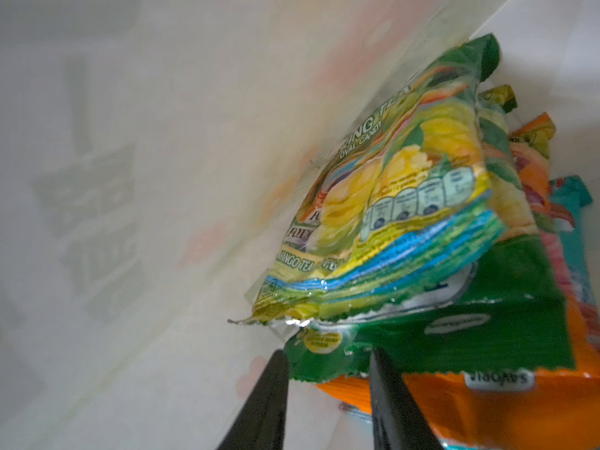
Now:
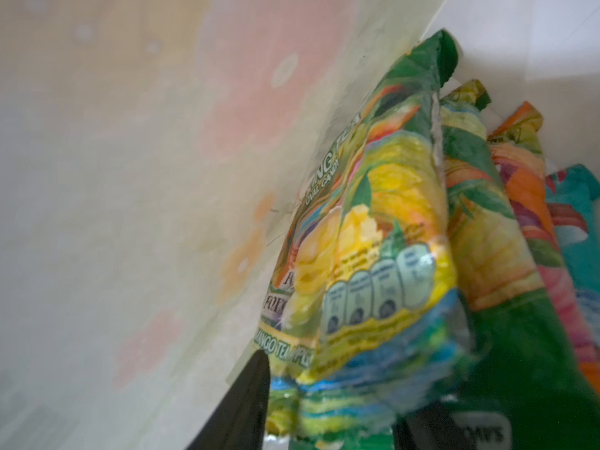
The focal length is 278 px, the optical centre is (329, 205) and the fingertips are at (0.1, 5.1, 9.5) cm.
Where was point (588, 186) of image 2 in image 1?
[579, 194]
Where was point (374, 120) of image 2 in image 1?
[427, 89]
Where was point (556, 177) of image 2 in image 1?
[555, 183]
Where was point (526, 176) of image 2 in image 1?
[536, 170]
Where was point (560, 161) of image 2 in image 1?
[560, 171]
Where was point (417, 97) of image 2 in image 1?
[466, 78]
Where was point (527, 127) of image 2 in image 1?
[542, 134]
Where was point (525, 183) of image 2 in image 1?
[535, 174]
